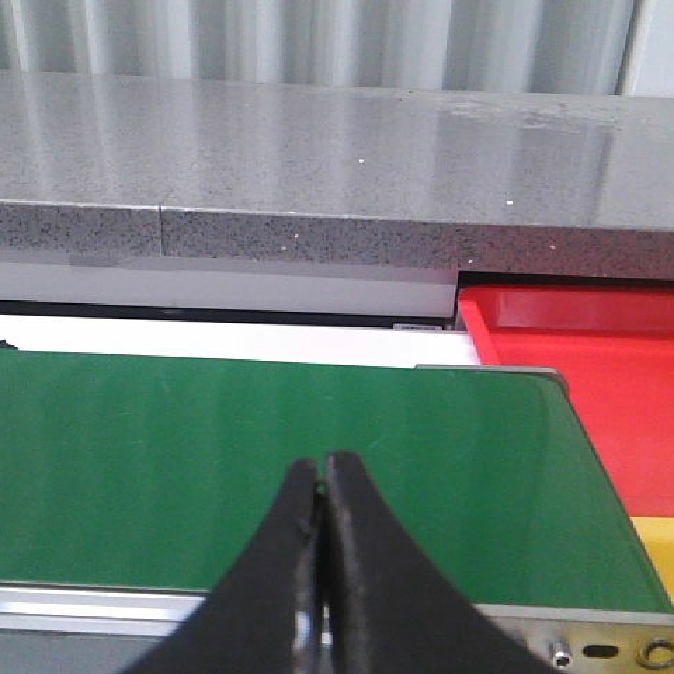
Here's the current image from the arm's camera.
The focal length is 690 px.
| fingertips to the green conveyor belt near (x=127, y=471) along approach axis | 15cm. |
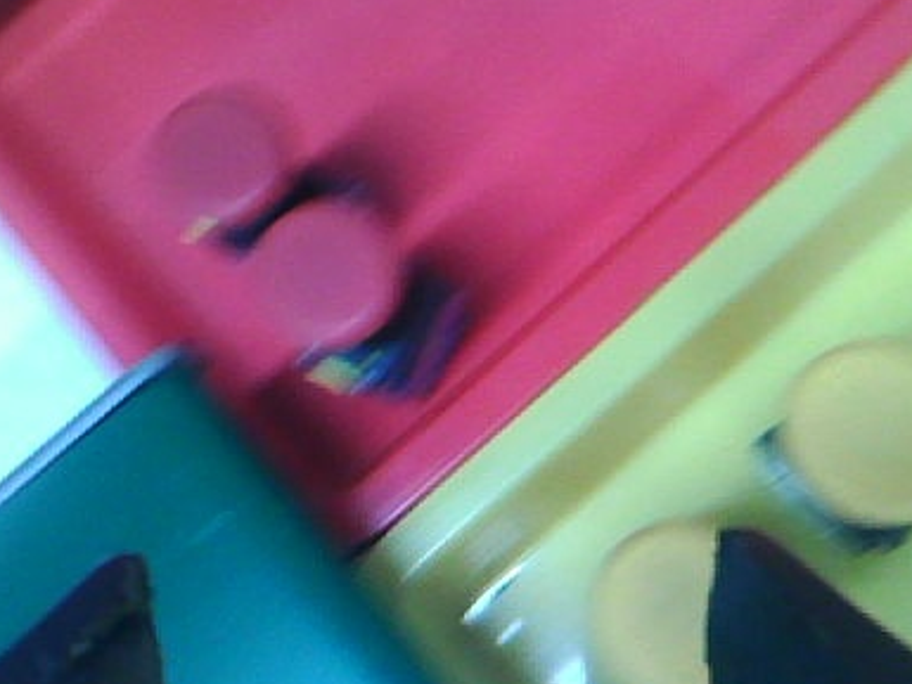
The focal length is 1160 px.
| fingertips to the glossy red tray near (x=564, y=8) along approach axis | 27cm. |
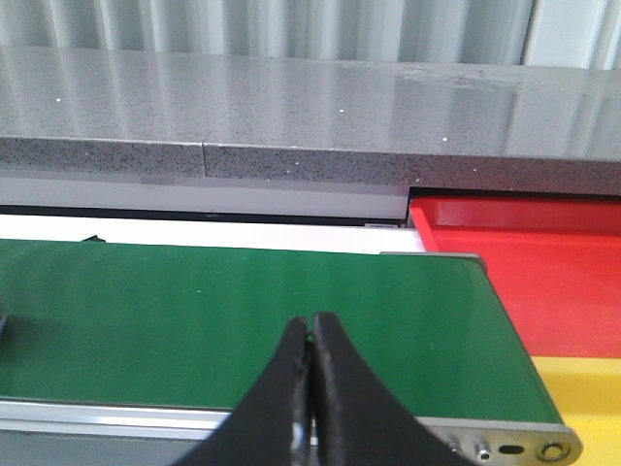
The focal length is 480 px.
| fingertips to the green conveyor belt near (x=171, y=325) along approach axis | 15cm. |
